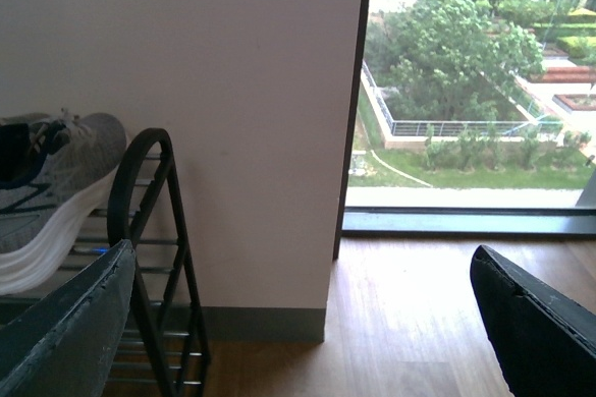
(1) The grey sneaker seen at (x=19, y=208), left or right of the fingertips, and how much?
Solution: left: 21cm
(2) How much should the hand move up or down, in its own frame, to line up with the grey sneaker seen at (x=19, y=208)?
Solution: down: 13cm
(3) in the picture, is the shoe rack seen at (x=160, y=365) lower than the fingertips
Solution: yep
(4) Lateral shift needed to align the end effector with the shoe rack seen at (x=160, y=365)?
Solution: left: 14cm
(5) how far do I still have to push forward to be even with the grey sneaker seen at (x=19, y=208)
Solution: 19cm
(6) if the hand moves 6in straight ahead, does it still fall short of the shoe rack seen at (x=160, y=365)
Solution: yep
